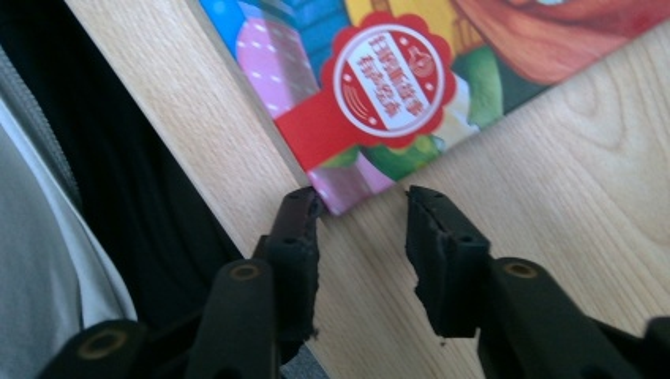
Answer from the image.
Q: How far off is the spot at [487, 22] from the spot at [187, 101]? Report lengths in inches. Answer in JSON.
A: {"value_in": 3.6}
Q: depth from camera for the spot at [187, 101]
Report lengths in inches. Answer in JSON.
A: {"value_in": 4.2}
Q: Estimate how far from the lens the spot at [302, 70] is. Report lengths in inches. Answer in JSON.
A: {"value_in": 3.9}
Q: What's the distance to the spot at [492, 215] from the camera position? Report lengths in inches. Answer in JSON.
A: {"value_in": 4.4}
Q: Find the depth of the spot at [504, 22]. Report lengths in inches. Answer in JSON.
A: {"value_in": 3.8}
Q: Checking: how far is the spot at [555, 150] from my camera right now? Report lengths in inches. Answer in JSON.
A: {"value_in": 4.3}
